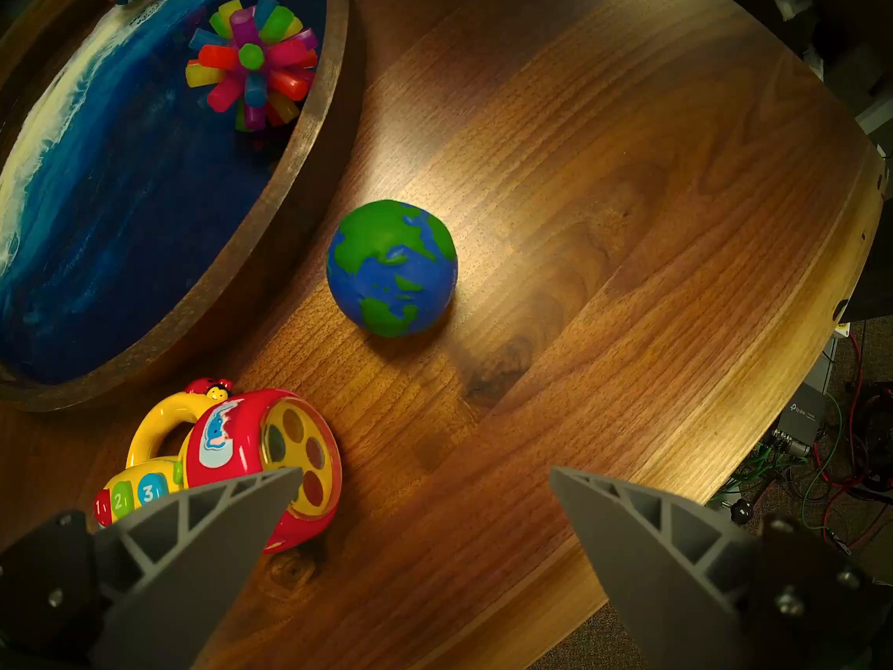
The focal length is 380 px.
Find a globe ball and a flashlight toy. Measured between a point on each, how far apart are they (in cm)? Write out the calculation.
Globe ball: at (391, 269), depth ≈ 15.6 cm
Flashlight toy: at (250, 458), depth ≈ 14.7 cm
Gap across the image ≈ 9.6 cm
Depth gap = 15.6 - 14.7 = 0.9 cm
Distance = sqrt(gap across the image^2 + depth gap^2) = sqrt(9.6^2 + 0.9^2) = 9.6 cm
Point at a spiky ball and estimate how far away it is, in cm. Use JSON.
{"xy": [254, 64], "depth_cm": 16.4}
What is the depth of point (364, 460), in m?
0.219
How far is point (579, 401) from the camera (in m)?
0.209
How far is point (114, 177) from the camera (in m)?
0.225
